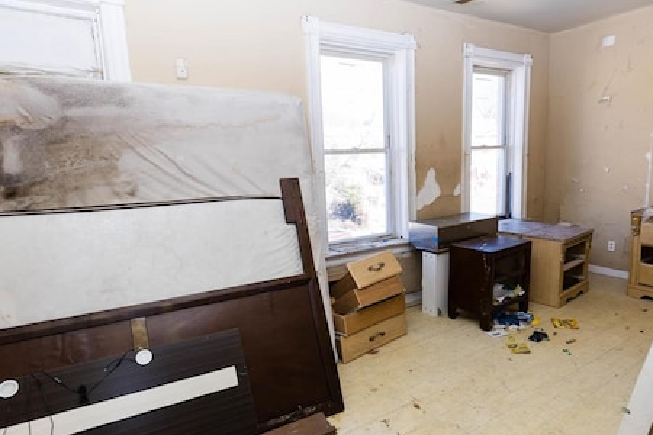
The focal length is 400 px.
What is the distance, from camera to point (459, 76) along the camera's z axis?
3.50m

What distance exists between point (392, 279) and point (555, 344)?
3.85ft

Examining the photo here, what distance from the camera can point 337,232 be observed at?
10.4ft

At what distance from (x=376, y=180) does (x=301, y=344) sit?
1771 mm

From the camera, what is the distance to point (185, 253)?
1838 mm

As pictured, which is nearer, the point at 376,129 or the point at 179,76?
the point at 179,76

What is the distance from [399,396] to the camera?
2.13m

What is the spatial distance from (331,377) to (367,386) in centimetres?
36

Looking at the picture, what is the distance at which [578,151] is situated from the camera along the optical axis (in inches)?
157

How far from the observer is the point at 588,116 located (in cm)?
388

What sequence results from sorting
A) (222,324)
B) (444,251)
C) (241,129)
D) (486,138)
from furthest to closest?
(486,138) → (444,251) → (241,129) → (222,324)

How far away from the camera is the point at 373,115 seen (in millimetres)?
3282

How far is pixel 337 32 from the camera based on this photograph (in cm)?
285

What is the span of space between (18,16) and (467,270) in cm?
301

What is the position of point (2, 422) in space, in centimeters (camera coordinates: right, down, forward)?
(-111, 71, 142)

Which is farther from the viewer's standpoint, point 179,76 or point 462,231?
point 462,231

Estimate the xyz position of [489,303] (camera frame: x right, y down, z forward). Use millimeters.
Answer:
(1193, 629, 2829)

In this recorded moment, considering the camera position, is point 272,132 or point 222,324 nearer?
point 222,324

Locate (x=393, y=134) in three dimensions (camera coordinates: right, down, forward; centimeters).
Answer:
(57, -69, 333)

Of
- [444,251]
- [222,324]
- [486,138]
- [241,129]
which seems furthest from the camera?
[486,138]

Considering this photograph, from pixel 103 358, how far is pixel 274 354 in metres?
0.69

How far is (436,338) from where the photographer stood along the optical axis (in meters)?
2.79

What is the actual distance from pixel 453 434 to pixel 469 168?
2.51 metres
